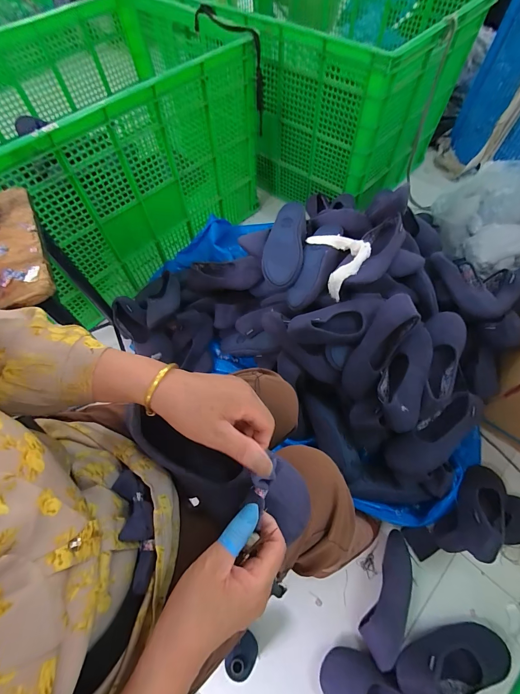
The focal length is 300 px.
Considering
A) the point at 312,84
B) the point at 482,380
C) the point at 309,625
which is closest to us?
the point at 309,625

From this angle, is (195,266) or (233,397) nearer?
(233,397)

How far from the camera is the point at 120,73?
1.325 metres

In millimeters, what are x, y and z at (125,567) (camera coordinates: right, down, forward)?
(-131, 217, 279)

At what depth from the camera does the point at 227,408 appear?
26.7 centimetres

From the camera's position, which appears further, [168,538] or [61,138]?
[61,138]

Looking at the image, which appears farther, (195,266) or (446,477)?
(195,266)

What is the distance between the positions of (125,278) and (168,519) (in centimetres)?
95.0

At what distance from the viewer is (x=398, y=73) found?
33.41 inches

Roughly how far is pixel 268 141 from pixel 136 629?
142.0 cm

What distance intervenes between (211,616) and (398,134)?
4.611ft

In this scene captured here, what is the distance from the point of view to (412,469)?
64.1 centimetres

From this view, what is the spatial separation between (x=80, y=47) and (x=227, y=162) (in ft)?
2.135

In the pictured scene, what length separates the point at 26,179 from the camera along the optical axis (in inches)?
27.28

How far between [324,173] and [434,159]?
74.2cm

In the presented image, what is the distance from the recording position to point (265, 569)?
0.247 meters

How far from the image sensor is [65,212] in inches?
31.42

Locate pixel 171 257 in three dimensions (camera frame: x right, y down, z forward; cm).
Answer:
(-35.0, -34.7, 119.7)

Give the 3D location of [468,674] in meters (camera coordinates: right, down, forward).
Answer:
(0.418, 0.658, 0.567)

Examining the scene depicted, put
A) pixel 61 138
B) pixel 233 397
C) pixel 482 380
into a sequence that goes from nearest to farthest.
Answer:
pixel 233 397 < pixel 61 138 < pixel 482 380

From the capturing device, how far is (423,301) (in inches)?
33.92

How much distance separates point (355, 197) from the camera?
3.761 feet

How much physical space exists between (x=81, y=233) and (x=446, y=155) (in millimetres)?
1651
